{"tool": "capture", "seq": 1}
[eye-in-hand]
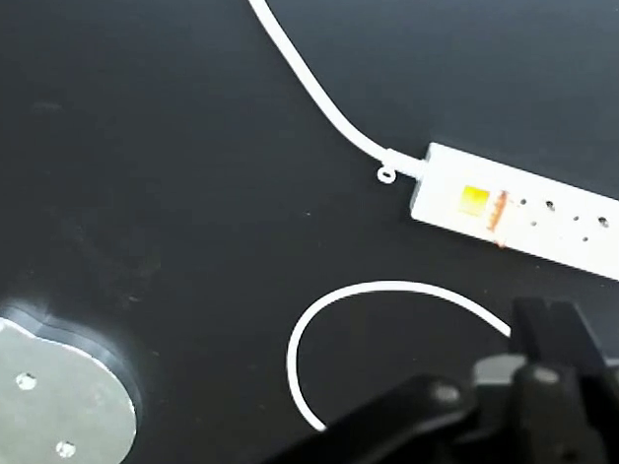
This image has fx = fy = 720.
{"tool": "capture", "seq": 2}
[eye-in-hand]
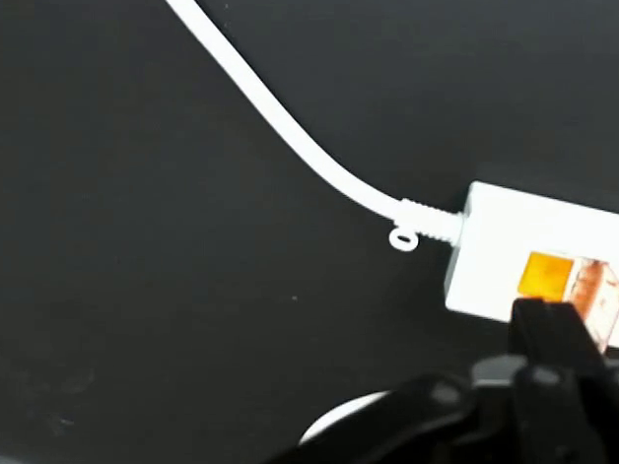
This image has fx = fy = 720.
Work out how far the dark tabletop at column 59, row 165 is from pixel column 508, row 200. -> roughly 8.2 in
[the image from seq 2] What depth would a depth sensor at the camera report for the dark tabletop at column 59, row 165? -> It's 14.3 in away.
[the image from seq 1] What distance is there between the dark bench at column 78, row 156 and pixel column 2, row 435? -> Looks like 10.1 in.
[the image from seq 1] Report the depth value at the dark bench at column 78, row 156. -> The depth is 22.2 in.
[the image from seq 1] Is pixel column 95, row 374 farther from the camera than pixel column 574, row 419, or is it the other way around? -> Pixel column 95, row 374 is further.
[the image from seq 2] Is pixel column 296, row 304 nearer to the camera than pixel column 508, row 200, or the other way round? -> That's pixel column 508, row 200.
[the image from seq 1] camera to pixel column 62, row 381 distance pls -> About 24.4 in.
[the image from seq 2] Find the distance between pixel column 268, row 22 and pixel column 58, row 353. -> I'd say 8.4 in.
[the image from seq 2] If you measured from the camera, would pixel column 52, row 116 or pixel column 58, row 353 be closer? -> Pixel column 52, row 116 is the nearer one.
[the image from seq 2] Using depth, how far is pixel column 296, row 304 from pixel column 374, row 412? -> Roughly 10.1 in.
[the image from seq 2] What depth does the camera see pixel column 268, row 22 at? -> About 12.4 in.
